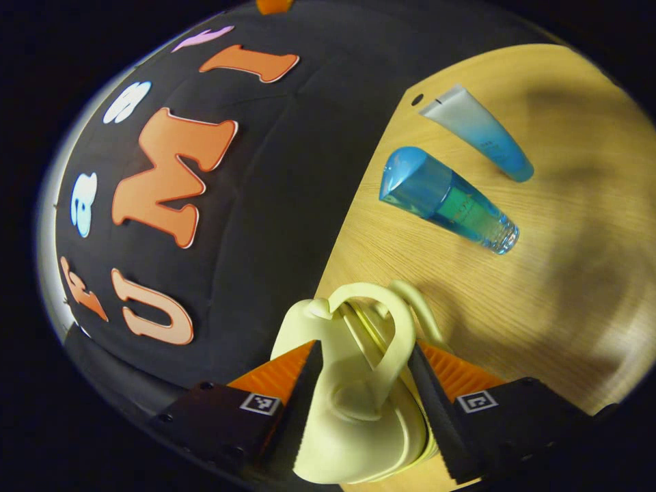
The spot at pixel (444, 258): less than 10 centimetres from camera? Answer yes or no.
no
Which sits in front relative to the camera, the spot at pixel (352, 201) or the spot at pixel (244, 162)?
the spot at pixel (244, 162)
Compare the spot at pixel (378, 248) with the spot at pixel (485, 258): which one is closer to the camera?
the spot at pixel (485, 258)
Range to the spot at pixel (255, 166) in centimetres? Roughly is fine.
53 centimetres
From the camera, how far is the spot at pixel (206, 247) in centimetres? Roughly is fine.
55 centimetres
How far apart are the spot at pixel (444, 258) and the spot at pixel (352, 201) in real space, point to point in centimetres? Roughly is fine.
44 centimetres
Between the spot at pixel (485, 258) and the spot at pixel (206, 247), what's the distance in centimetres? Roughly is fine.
63 centimetres
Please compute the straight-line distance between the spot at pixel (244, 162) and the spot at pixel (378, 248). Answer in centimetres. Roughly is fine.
42 centimetres
